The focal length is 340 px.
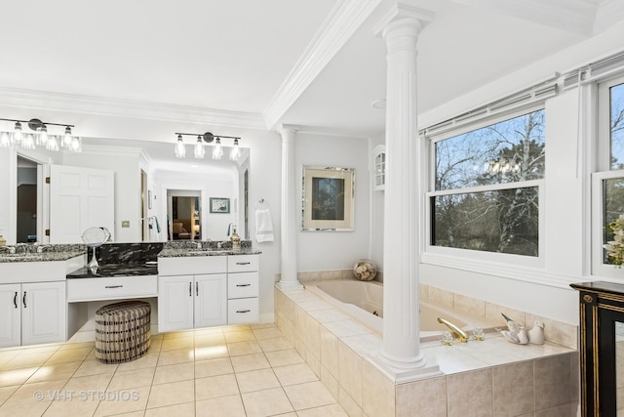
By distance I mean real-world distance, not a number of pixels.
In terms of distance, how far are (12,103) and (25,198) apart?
0.86 meters

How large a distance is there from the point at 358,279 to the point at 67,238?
303cm

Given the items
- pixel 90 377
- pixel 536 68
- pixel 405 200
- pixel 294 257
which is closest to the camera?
pixel 405 200

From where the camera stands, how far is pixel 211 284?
3.18 m

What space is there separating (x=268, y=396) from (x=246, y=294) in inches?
45.3

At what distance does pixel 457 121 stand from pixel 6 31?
3.14 meters

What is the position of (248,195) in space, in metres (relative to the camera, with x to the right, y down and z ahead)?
(-0.72, -0.14, 3.78)

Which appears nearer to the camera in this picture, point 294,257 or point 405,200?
point 405,200

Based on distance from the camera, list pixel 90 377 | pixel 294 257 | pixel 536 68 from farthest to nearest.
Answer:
pixel 294 257 > pixel 90 377 > pixel 536 68

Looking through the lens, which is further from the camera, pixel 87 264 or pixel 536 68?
pixel 87 264

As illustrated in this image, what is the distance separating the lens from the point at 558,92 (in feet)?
6.72

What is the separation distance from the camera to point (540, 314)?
2.13 metres

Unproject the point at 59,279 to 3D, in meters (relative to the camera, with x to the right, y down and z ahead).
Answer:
(-2.06, 0.58, 2.76)

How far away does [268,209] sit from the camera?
3742 millimetres

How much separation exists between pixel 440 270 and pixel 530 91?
61.6 inches

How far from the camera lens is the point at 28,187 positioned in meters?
3.13

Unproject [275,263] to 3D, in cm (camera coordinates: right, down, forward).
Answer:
(-41, 62, 381)

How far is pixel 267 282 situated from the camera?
12.4 ft

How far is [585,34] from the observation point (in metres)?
1.83

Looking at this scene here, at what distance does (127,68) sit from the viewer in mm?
2551

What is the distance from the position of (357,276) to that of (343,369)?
1868 mm

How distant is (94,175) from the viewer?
11.0ft

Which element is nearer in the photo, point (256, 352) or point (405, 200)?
point (405, 200)
